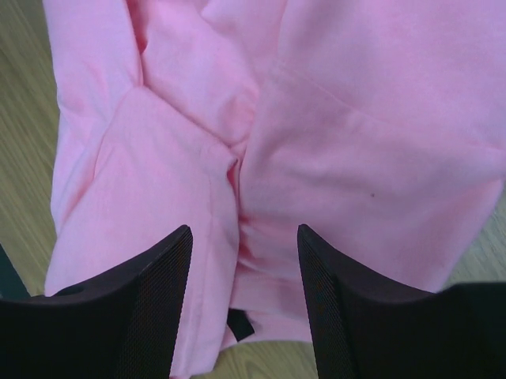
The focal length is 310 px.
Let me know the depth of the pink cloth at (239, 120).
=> 16.3 centimeters
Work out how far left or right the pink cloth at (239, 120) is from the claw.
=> 0.2 centimeters to the left
